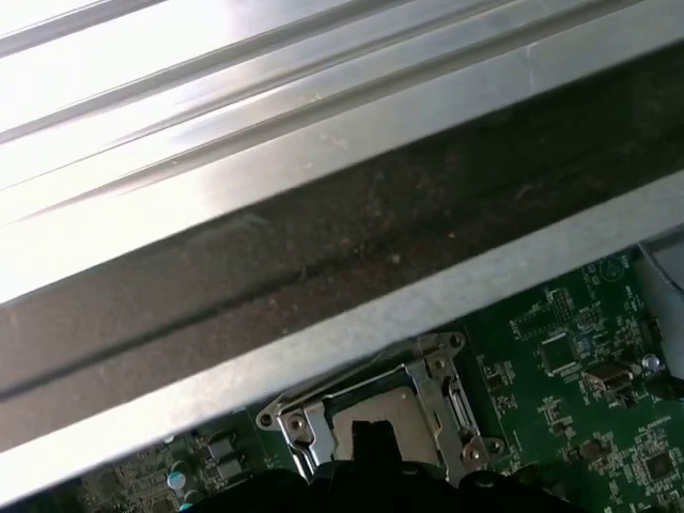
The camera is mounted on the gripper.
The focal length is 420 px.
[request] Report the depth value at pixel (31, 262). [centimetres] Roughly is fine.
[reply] 20cm
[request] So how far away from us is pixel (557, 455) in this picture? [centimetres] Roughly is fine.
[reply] 20cm
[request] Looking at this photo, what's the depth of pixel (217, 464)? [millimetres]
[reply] 185mm
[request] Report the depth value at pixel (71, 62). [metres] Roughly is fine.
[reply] 0.20m
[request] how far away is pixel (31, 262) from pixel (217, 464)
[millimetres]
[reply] 133mm
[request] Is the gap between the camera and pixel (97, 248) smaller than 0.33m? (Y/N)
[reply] Y
